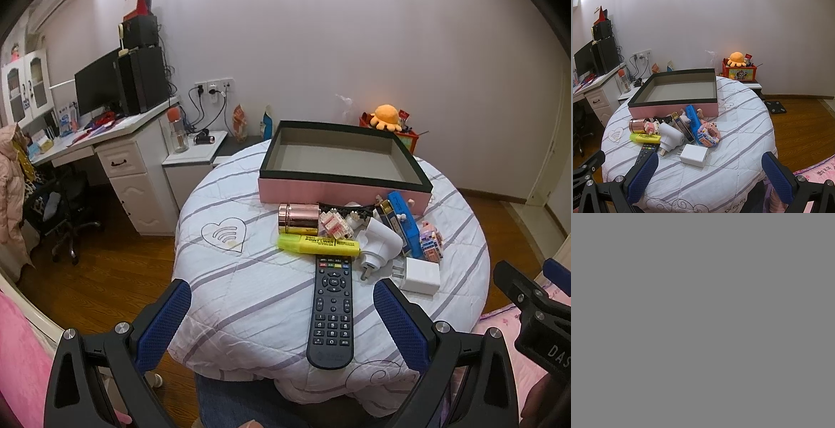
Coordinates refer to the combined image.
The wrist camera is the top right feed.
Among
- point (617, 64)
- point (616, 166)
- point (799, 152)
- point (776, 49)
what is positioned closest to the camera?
point (616, 166)

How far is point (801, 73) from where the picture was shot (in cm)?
138.1

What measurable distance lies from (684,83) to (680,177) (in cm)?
40.3

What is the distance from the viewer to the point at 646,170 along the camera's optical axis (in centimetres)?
8.0

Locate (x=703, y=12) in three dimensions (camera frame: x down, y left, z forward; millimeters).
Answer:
(-960, 20, 995)

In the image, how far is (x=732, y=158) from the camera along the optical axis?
0.237 metres

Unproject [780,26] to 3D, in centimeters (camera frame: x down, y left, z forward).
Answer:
(-97.5, -87.8, 103.2)

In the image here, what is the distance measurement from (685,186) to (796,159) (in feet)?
3.895

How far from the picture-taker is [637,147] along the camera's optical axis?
0.900ft

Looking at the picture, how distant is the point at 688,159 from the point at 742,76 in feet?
3.673

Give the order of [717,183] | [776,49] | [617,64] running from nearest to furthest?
1. [717,183]
2. [617,64]
3. [776,49]

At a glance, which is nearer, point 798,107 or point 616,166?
point 616,166

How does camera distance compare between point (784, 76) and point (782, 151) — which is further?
point (784, 76)

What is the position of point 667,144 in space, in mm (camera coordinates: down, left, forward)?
(80, 79, 250)

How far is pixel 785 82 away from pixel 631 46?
2.052 meters

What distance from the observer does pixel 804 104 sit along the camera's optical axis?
1.516 meters

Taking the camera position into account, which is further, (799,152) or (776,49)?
(776,49)

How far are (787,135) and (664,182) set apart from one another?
1.340m

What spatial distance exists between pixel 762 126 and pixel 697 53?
1164 millimetres

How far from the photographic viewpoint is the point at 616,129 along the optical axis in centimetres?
32.9

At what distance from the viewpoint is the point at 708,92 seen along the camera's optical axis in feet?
1.487

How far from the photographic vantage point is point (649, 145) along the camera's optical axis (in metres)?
0.272

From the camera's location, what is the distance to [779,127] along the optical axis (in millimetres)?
1192
